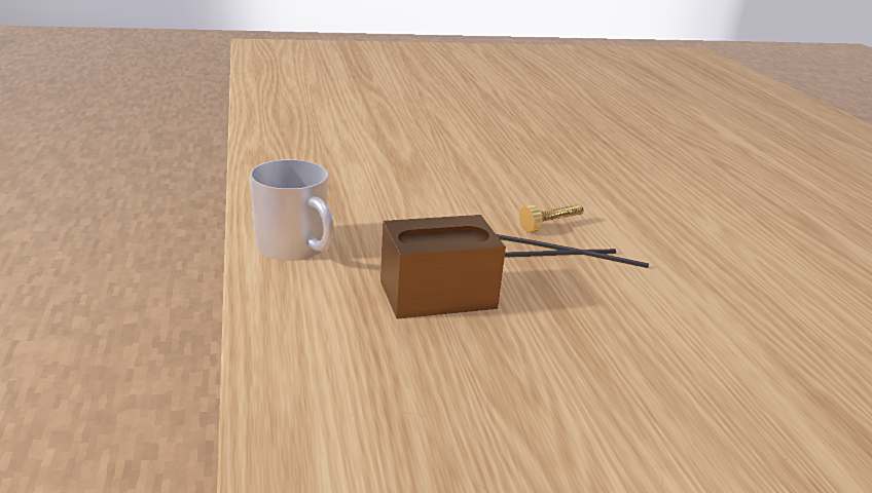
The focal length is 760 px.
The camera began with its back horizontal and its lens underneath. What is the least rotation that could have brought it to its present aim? 62°
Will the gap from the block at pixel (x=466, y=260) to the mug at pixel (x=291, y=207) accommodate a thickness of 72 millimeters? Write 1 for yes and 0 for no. 0
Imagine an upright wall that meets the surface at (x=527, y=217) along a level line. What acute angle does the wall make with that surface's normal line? 89°
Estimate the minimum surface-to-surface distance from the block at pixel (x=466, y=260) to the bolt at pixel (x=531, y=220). 108 millimeters
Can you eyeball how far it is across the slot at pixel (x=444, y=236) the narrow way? 32 millimeters
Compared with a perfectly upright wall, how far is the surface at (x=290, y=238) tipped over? 3°
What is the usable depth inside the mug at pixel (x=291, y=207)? 72 millimeters
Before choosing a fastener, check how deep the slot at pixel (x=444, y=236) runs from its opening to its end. 5 millimeters
